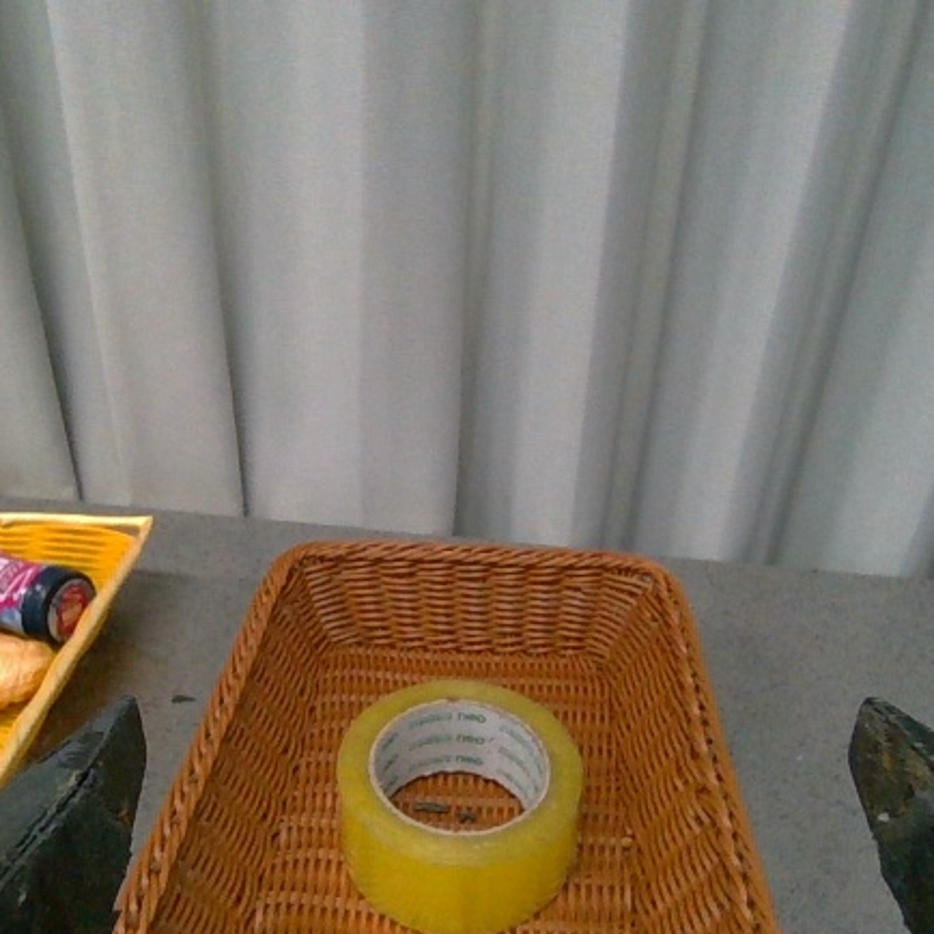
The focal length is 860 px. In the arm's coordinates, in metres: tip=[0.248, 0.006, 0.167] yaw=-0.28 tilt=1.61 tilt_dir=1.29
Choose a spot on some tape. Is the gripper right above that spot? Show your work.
Tape: at (444, 883)
Going straight down, the gripper lands: below the picture
Gap right in the picture ≈ 0.002 m
Gap up in the picture ≈ 0.163 m
Picture right, in the arm's axes = (cos(yaw), sin(yaw)) = (cos(-0.28), sin(-0.28)) = (0.961, -0.276)
Picture up, in the arm's axes = (-sin(yaw), cos(yaw)) = (0.276, 0.961)
Move = gap right · picture right + gap up · picture up = 0.002 · (0.961, -0.276) + 0.163 · (0.276, 0.961) = (0.047, 0.156) m
Goal = tip + move = (0.248, 0.006) + (0.047, 0.156) = (0.295, 0.162) m
Length of the move = √(0.047² + 0.156²) = 0.163 m
Lined up (within 0.02 m)? 0.163 ≥ 0.02, so no
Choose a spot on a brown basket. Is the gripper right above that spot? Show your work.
Brown basket: at (248, 930)
Going straight down, the gripper lands: below the picture
Gap right in the picture ≈ -0.081 m
Gap up in the picture ≈ 0.164 m
Picture right, in the arm's axes = (cos(yaw), sin(yaw)) = (cos(-0.28), sin(-0.28)) = (0.961, -0.276)
Picture up, in the arm's axes = (-sin(yaw), cos(yaw)) = (0.276, 0.961)
Move = gap right · picture right + gap up · picture up = -0.081 · (0.961, -0.276) + 0.164 · (0.276, 0.961) = (-0.033, 0.180) m
Goal = tip + move = (0.248, 0.006) + (-0.033, 0.180) = (0.215, 0.186) m
Length of the move = √((-0.033)² + 0.180²) = 0.183 m
Lined up (within 0.02 m)? 0.183 ≥ 0.02, so no
